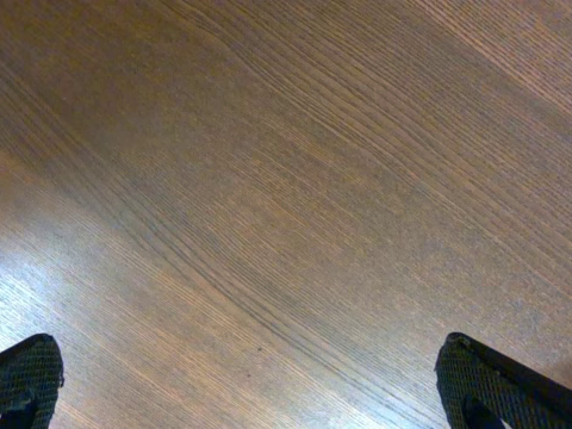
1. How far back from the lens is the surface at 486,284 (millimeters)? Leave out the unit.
316
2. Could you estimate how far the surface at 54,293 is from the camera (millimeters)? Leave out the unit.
326
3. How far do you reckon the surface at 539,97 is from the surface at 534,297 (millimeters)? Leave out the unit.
152
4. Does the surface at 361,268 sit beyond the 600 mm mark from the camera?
no
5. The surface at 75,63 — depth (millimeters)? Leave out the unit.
297
